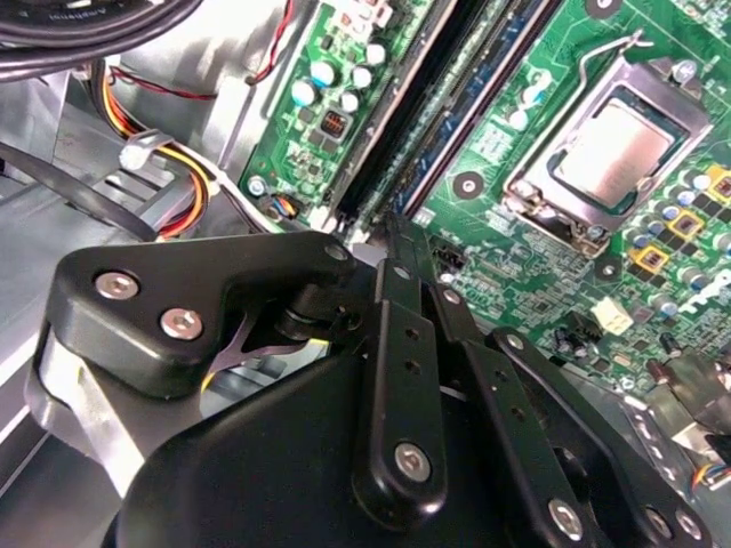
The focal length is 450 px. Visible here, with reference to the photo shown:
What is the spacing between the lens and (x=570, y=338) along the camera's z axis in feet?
0.70

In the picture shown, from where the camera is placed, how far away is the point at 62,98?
12.9cm

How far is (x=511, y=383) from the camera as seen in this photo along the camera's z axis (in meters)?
0.10

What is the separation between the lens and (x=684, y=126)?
0.16m

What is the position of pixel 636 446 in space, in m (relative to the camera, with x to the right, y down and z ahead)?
(0.131, 0.085, 0.216)

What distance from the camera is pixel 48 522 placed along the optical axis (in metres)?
0.15

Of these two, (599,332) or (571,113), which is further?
(599,332)

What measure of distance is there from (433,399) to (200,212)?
121 mm

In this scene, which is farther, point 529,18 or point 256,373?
point 256,373

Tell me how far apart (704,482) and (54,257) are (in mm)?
265

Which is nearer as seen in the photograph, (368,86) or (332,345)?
(332,345)

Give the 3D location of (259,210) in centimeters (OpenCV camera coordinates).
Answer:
(-4.3, -2.5, 18.6)

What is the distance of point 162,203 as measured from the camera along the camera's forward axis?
0.15 m

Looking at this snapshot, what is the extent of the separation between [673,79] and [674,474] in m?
0.17

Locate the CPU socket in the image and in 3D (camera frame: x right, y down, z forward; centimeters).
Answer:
[611,154], at (9.2, -4.3, 16.6)

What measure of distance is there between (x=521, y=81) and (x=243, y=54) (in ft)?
0.34

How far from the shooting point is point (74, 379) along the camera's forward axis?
0.07 metres

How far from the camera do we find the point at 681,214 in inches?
6.93
